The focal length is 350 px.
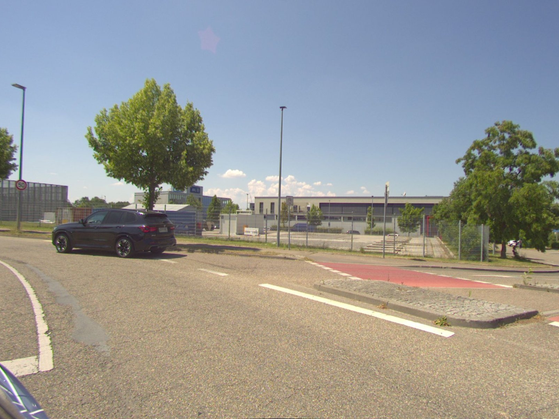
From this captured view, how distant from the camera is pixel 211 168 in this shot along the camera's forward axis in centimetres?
1650

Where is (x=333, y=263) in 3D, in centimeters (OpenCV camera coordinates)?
(203, 198, 1317)

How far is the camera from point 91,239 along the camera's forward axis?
40.4ft

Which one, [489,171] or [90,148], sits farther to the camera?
[489,171]

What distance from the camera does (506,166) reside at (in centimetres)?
2366

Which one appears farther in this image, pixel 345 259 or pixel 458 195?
pixel 458 195

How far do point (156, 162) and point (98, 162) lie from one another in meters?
2.76

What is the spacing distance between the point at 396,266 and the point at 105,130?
13496 mm

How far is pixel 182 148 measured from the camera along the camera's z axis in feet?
52.4

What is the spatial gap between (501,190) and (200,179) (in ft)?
60.2

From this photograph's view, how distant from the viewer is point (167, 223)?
11.8 metres

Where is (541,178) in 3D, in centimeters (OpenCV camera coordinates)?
(1803, -209, 2372)

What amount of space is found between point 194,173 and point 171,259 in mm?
4716

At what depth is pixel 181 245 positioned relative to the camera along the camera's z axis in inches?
484

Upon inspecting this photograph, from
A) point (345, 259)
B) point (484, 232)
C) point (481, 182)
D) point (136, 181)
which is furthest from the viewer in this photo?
point (481, 182)

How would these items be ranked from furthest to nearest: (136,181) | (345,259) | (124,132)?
(136,181) → (124,132) → (345,259)

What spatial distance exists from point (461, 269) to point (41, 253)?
15.8 meters

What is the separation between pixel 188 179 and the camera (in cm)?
1524

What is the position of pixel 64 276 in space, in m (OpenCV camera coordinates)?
(-5.20, 1.56, 8.51)

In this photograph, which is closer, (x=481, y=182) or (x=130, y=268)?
(x=130, y=268)

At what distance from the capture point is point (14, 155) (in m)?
22.5

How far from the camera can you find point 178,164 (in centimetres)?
1611

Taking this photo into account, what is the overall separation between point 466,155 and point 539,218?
6038mm
